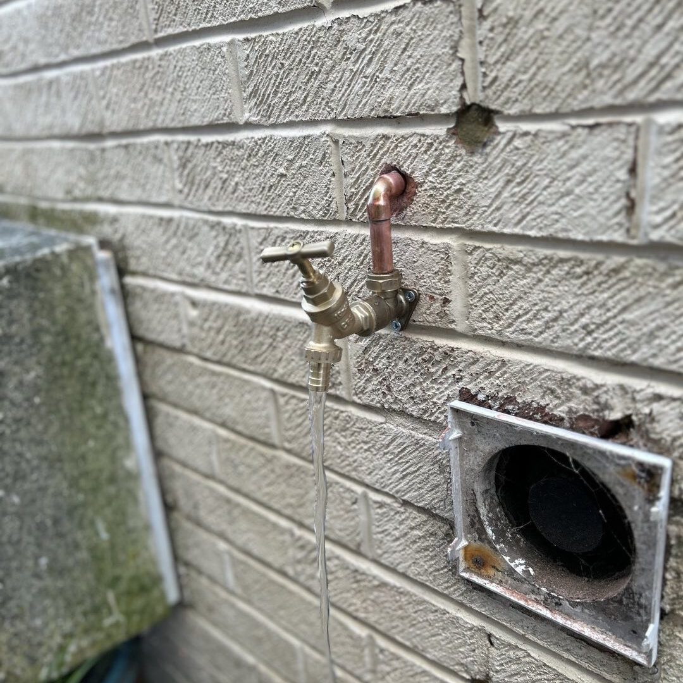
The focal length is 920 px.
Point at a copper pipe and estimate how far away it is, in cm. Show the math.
Position in the image: (382, 219)
Edges: (378, 273), (386, 173)
Size in the image = √((386 - 378)² + (273 - 173)²) = 100 px
True size ≈ 7.3 cm
Distance = focal length × true size / size in the image = 920 × 7.3 / 100 = 67.2 cm
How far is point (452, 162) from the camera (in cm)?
64.6
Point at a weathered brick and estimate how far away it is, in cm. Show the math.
Position in the image: (504, 181)
Edges: (344, 172), (632, 185)
Size in the image = √((632 - 344)² + (185 - 172)²) = 288 px
True size ≈ 19.2 cm
Distance = focal length × true size / size in the image = 920 × 19.2 / 288 = 61.3 cm
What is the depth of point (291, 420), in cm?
86.7
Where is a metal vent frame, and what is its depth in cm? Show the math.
Position in the image: (517, 573)
Edges: (449, 424), (658, 618)
Size in the image = √((658 - 449)² + (618 - 424)²) = 285 px
True size ≈ 20.2 cm
Distance = focal length × true size / size in the image = 920 × 20.2 / 285 = 65.2 cm
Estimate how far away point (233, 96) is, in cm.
78.4
